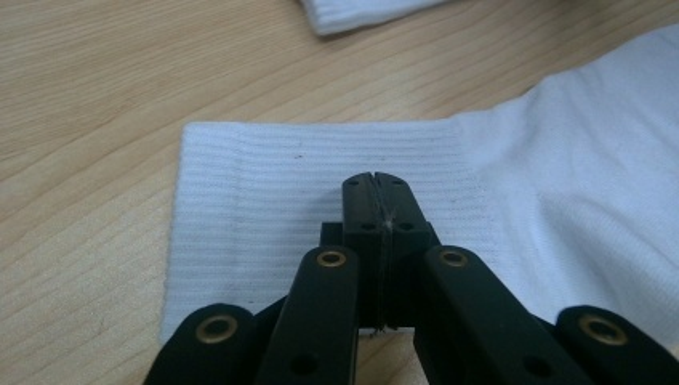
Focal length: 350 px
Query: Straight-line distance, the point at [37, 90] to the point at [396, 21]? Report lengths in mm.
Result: Around 151 mm.
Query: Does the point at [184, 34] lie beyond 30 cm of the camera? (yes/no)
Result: No.
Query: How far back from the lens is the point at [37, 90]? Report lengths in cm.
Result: Around 13.5 cm.
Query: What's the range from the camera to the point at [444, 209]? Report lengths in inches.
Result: Around 4.5 in.
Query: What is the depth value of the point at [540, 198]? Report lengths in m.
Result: Around 0.115 m.
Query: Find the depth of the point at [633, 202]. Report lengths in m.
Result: Around 0.115 m.
